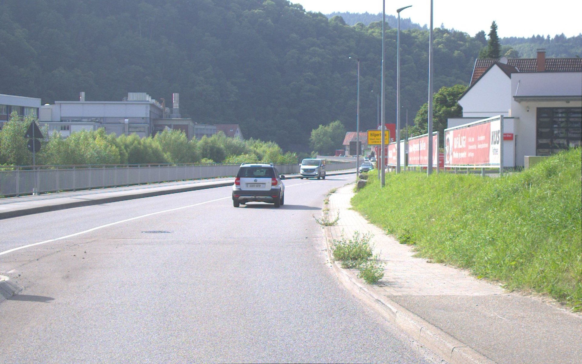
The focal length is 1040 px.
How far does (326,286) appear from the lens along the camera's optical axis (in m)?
13.4

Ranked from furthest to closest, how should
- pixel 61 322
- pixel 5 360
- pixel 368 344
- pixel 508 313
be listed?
pixel 61 322 > pixel 508 313 > pixel 368 344 > pixel 5 360

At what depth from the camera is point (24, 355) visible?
8598mm

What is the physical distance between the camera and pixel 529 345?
8113 mm

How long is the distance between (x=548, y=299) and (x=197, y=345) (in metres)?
3.79

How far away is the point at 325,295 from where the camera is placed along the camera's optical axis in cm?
1249

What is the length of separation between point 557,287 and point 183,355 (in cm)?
425

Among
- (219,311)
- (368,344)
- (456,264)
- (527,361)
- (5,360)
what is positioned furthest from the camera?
(456,264)

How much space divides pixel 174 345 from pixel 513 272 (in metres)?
4.90

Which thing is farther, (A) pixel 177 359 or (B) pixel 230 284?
(B) pixel 230 284

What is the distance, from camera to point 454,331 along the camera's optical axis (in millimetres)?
8868

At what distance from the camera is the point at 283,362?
8.27 m

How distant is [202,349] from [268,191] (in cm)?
2890

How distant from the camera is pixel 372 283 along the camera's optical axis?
40.2 ft

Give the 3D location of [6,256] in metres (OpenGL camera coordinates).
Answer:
(-4.99, -1.38, -18.35)

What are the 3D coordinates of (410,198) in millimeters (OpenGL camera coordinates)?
(3126, -518, -26808)

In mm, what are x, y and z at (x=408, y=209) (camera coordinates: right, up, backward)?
(2861, -751, -24901)

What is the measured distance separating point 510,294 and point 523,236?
261 cm

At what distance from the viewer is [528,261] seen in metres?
12.3

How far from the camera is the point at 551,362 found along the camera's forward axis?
7424mm

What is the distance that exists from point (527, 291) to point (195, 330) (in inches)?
146

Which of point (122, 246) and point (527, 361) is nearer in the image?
point (527, 361)
